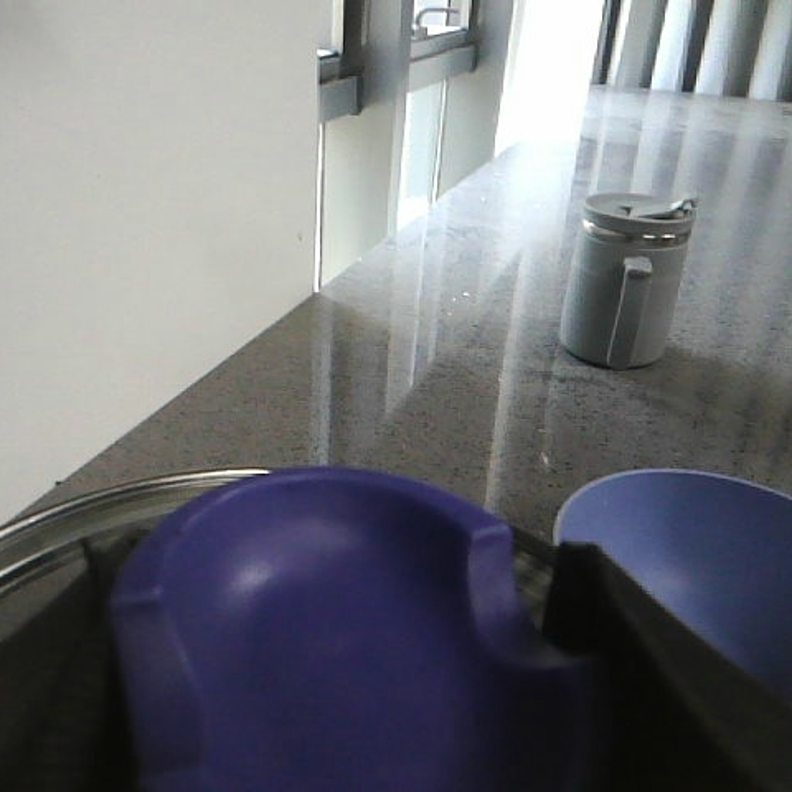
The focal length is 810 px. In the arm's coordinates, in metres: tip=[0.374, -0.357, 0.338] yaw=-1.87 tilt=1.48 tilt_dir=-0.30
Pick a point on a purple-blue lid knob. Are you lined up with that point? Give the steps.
Purple-blue lid knob: at (329, 645)
Where the gripper would land, going straight down: (359, 594)
Gap right in the image ~ -0.003 m
Gap up in the image ~ -0.020 m
Image right, in the arm's axes = (cos(yaw), sin(yaw)) = (cos(-1.87), sin(-1.87)) = (-0.295, -0.956)
Image up, in the arm's axes = (-sin(yaw), cos(yaw)) = (0.956, -0.295)
Move = gap right * image right + gap up * image up = -0.003 * (-0.295, -0.956) + (-0.020) * (0.956, -0.295) = (-0.018, 0.009) m
New position = tip + move = (0.374, -0.357) + (-0.018, 0.009) = (0.356, -0.348) m
Distance to move = sqrt((-0.018)**2 + 0.009**2) = 0.02012 m
Lined up (within 0.02 m)? 0.02012 >= 0.02, so no
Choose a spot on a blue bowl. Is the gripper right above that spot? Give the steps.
Blue bowl: at (758, 579)
Where the gripper would land, going straight down: (359, 594)
Gap right in the image ~ 0.191 m
Gap up in the image ~ 0.213 m
Image right, in the arm's axes = (cos(yaw), sin(yaw)) = (cos(-1.87), sin(-1.87)) = (-0.295, -0.956)
Image up, in the arm's axes = (-sin(yaw), cos(yaw)) = (0.956, -0.295)
Move = gap right * image right + gap up * image up = 0.191 * (-0.295, -0.956) + 0.213 * (0.956, -0.295) = (0.147, -0.245) m
New position = tip + move = (0.374, -0.357) + (0.147, -0.245) = (0.521, -0.602) m
Distance to move = sqrt(0.147**2 + (-0.245)**2) = 0.286 m
Lined up (within 0.02 m)? 0.286 >= 0.02, so no
